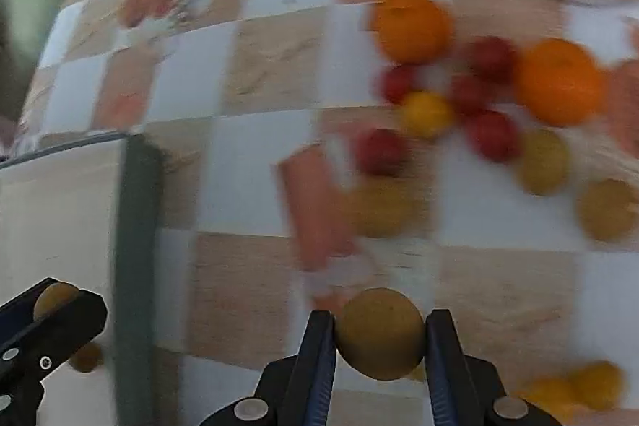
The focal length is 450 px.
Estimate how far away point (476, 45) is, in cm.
18.5
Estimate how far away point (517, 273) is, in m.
0.18
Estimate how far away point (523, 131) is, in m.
0.19
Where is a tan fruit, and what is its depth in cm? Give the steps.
Position in the image: (378, 325)
Edge pixels: (380, 288), (380, 380)
Size in the image = 380 − 288 = 92 px
True size ≈ 2.5 cm
Distance = focal length × true size / size in the image = 450 × 2.5 / 92 = 12.2 cm
